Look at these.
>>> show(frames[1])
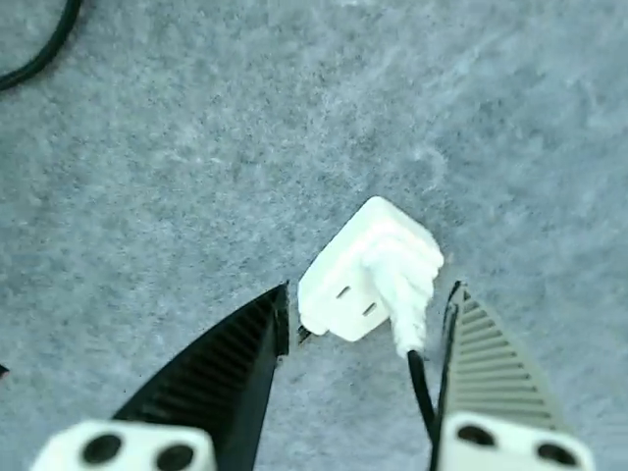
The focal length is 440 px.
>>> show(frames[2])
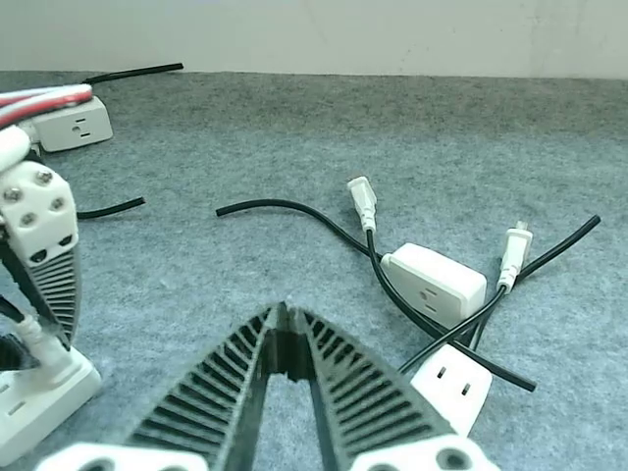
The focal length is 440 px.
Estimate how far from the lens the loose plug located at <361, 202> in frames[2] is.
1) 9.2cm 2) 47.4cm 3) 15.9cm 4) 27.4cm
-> 4)
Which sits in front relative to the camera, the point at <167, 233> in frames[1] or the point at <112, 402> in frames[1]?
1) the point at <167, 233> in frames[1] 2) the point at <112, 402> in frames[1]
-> 1)
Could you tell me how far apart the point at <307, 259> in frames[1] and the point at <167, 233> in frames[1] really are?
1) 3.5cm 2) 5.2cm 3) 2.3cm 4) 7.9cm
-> 2)
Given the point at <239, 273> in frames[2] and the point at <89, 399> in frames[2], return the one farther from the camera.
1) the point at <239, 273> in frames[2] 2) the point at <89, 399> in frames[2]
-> 1)
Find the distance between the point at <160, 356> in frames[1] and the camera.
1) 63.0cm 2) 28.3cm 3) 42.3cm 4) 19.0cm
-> 4)
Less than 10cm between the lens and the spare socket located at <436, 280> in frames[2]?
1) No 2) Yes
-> 1)
